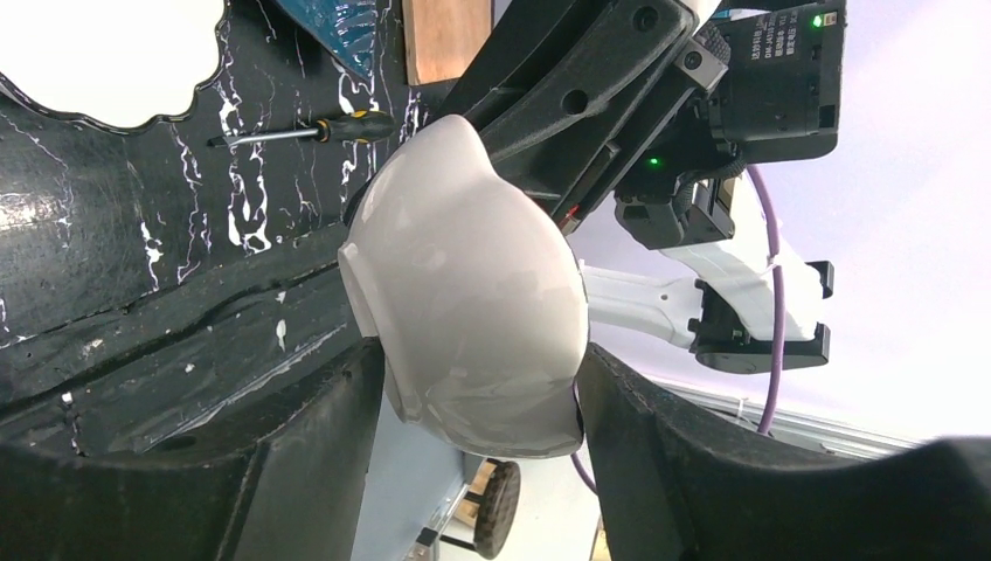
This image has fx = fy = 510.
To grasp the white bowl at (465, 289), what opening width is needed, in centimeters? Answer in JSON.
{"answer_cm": 4.9}
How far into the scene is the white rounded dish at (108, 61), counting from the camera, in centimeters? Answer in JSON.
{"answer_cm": 22.9}
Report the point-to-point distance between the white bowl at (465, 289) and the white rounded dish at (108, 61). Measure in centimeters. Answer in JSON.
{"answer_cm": 23.0}
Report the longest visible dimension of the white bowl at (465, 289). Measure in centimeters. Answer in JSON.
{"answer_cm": 8.7}
